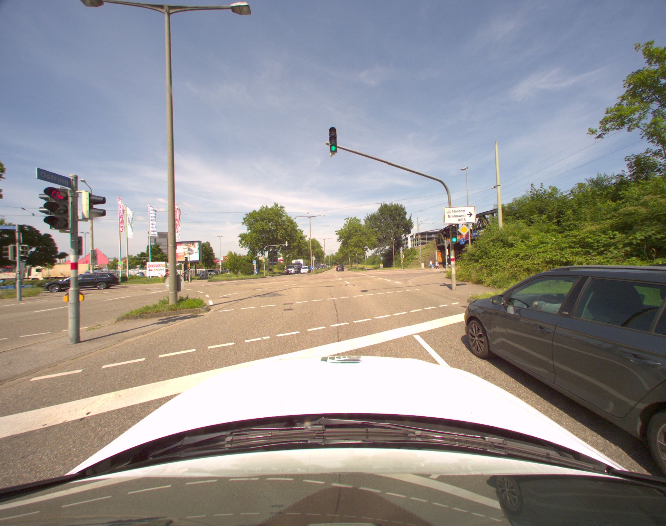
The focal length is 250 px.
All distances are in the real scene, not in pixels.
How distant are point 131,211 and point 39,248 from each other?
46.5ft

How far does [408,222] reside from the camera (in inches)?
2577

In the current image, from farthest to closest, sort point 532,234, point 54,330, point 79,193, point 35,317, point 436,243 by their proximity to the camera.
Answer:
point 436,243, point 532,234, point 35,317, point 54,330, point 79,193

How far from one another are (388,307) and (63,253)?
54044 mm

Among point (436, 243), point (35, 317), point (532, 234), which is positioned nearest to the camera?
point (35, 317)

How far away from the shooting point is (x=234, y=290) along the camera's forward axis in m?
15.6

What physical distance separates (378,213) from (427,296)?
58.2m

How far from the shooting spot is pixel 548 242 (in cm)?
1292

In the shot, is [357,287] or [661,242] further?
[357,287]

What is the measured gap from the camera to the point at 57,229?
4898 millimetres

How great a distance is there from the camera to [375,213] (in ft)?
216

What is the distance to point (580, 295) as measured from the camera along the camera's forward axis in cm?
235

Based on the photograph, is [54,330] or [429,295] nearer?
[54,330]

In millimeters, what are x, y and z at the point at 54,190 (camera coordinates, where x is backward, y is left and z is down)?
(-4890, 5557, -1373)

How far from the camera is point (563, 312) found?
2.44 metres

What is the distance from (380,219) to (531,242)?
54.2 m

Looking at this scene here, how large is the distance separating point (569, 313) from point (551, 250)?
11.7 meters

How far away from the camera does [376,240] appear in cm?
5798

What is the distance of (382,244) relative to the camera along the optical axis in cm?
6613

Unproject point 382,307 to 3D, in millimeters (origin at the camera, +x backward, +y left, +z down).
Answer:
(-8390, -1509, 1511)

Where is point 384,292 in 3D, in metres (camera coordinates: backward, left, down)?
(-12.45, -2.31, 1.52)

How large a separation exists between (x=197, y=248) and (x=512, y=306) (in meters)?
36.8

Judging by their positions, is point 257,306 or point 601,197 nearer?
point 257,306
